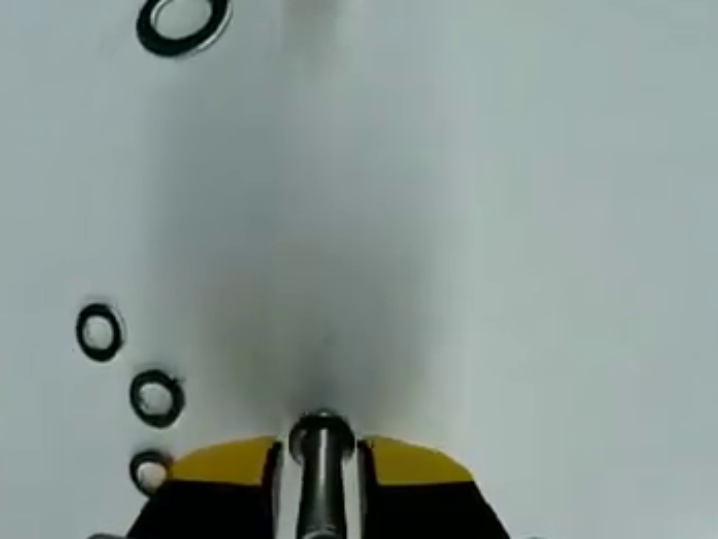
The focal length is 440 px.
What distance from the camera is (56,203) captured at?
125mm

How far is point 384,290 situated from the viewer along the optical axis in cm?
13.3

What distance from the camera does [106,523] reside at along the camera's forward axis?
0.124 meters

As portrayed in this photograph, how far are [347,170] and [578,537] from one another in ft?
0.563

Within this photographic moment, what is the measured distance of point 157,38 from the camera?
127 mm

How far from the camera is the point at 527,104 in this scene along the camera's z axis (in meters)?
0.138

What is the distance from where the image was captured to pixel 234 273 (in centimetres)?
13.0

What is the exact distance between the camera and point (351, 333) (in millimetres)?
132

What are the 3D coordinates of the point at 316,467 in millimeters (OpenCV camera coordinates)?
(-10, 51, 104)

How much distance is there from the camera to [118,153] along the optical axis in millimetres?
127

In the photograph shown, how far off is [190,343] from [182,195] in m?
0.047

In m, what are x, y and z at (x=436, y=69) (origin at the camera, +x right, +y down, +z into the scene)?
(0.028, -0.067, 0.136)

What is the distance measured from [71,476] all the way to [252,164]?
0.134m

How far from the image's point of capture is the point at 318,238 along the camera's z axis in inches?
5.19

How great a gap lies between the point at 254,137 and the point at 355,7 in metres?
0.060

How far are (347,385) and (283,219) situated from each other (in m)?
0.055

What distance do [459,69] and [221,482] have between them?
141 mm

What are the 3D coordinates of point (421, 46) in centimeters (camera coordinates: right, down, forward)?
(2.4, -7.6, 13.5)
